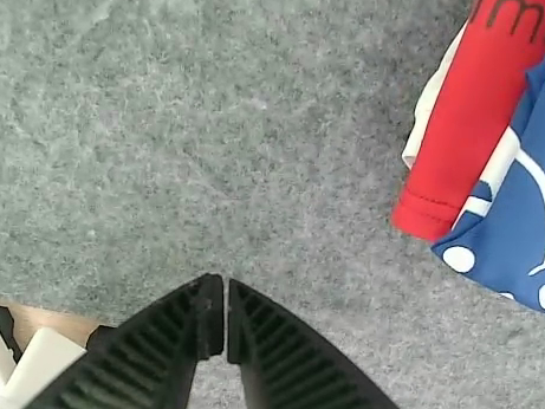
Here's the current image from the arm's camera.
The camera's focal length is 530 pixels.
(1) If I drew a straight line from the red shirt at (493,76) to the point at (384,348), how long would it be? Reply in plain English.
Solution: 14.1 centimeters or so.
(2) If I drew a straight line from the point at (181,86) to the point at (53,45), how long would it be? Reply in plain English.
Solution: 5.0 centimeters or so.
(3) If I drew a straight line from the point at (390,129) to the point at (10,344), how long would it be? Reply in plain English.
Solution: 19.8 centimeters or so.
